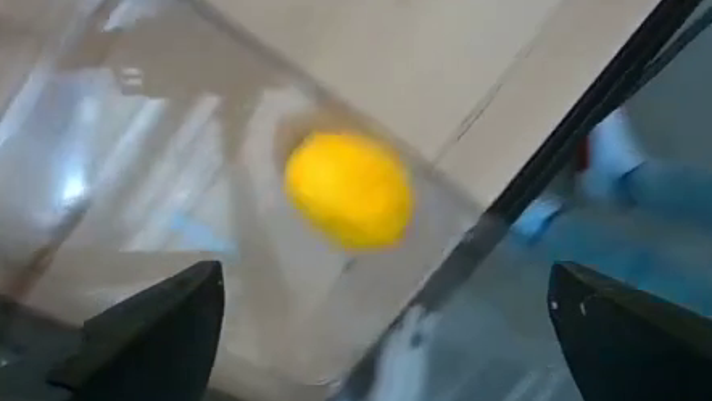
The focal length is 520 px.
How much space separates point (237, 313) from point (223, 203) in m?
0.070

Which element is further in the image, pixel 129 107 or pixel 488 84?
pixel 488 84

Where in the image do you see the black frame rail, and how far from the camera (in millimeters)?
[632,57], 312 millimeters

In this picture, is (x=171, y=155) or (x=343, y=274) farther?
(x=343, y=274)

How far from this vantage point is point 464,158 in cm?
30.8

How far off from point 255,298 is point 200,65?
13.6 cm

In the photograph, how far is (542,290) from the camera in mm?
363

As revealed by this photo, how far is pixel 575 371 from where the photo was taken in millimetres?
98

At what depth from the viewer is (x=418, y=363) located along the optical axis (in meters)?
0.326

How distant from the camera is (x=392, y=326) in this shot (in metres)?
0.339

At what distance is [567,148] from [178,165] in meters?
0.231

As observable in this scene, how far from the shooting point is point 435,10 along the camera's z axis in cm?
27.0

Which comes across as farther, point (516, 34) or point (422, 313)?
point (422, 313)

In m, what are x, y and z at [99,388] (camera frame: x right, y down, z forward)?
(-0.031, 0.023, 0.062)

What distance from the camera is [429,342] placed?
0.350 m

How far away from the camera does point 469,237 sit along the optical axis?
0.330 m

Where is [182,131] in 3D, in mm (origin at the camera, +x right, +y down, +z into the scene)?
(-86, -35, 258)
